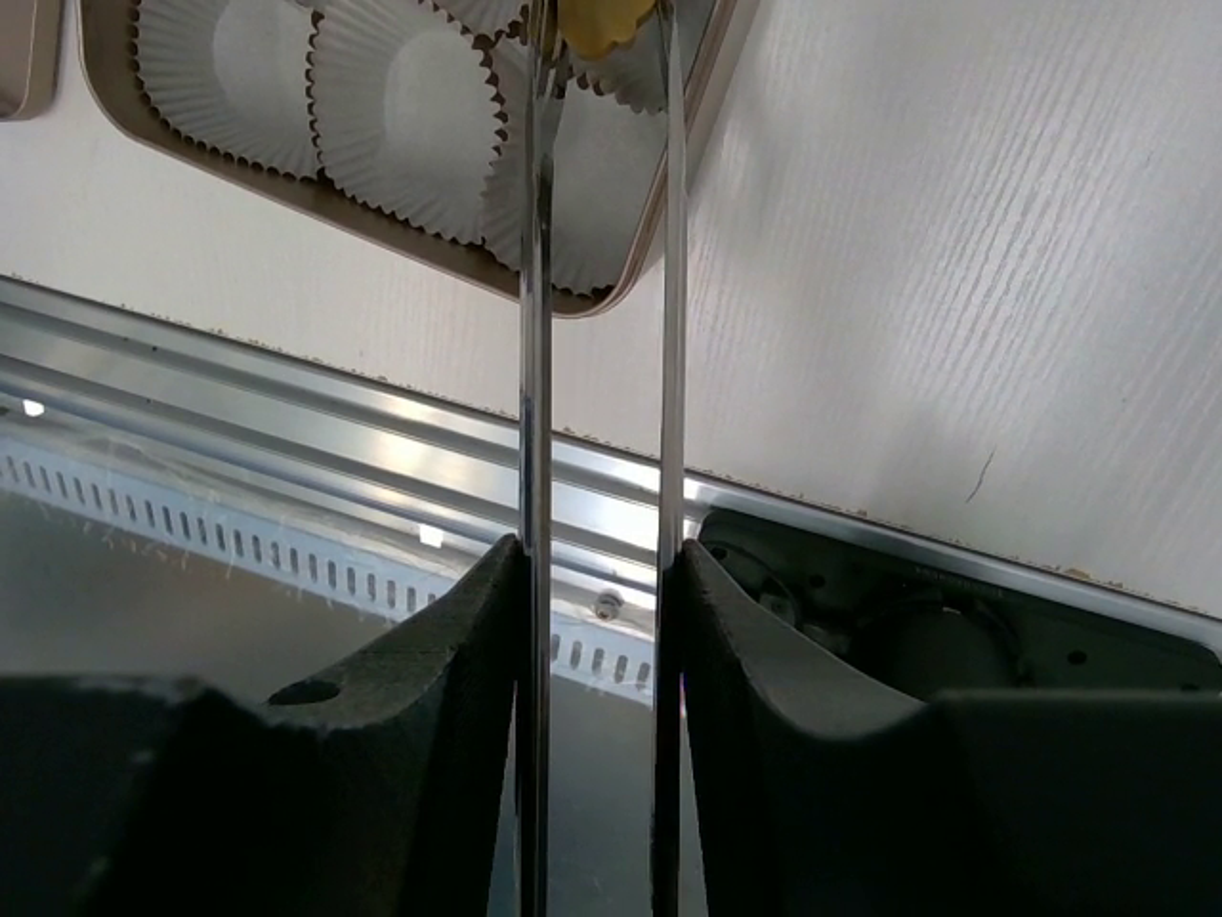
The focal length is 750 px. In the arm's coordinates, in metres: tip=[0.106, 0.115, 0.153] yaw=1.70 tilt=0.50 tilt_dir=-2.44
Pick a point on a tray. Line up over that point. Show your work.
Tray: at (107, 62)
Spot straight below the gripper: (718, 339)
Gap right in the picture ≈ -0.190 m
Gap up in the picture ≈ 0.089 m
Picture right, in the arm's axes = (cos(yaw), sin(yaw)) = (cos(1.70), sin(1.70)) = (-0.129, 0.992)
Picture up, in the arm's axes = (-sin(yaw), cos(yaw)) = (-0.992, -0.129)
Move = gap right × picture right + gap up × picture up = -0.190 × (-0.129, 0.992) + 0.089 × (-0.992, -0.129) = (-0.064, -0.200) m
Target = tip + move = (0.106, 0.115) + (-0.064, -0.200) = (0.042, -0.085) m
Distance to move = √((-0.064)² + (-0.200)²) = 0.210 m
Lined up to begin with (within 0.02 m)? 0.210 ≥ 0.02, so no
